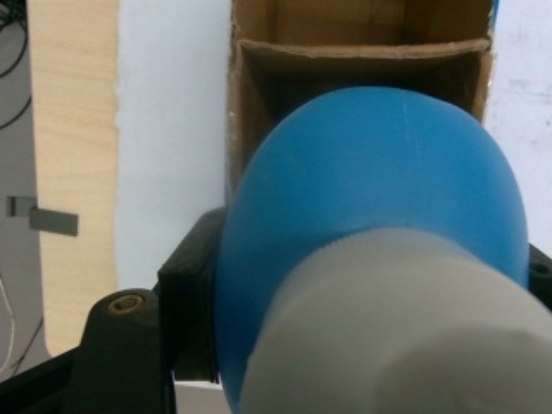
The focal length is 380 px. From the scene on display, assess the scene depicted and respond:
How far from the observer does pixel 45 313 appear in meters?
0.390

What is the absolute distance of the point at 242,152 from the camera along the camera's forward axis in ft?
0.522

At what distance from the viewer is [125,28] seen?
0.315 m

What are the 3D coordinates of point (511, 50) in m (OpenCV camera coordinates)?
(0.186, -0.124, 0.279)

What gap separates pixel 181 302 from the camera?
0.301 feet

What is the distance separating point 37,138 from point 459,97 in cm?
35.6

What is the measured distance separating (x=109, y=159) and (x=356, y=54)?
277 mm

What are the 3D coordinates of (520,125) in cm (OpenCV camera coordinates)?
(20.0, -6.7, 28.9)

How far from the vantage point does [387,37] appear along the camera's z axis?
28.3cm

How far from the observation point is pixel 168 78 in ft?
1.039

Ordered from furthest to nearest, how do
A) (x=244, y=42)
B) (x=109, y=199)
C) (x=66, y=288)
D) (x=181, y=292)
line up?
(x=66, y=288) → (x=109, y=199) → (x=244, y=42) → (x=181, y=292)

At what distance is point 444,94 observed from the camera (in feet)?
0.557

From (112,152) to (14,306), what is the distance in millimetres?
1040

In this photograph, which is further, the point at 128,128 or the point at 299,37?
the point at 128,128

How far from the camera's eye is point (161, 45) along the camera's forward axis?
0.313 meters

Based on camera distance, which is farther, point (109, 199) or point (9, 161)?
point (9, 161)

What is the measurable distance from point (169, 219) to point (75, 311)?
14.6cm

